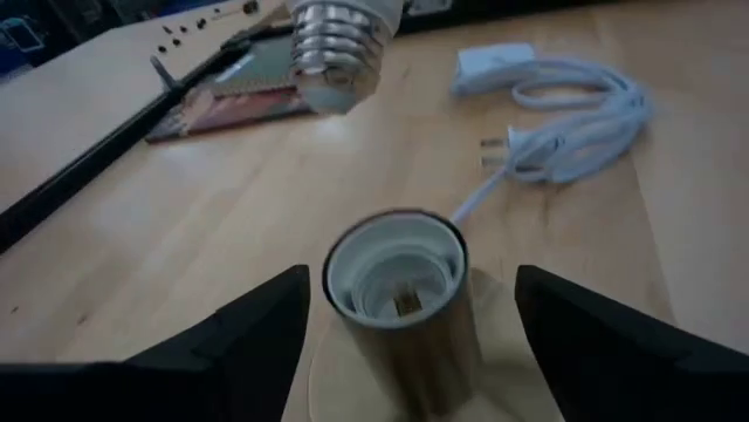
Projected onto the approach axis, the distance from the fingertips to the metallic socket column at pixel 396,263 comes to 1.0 cm.
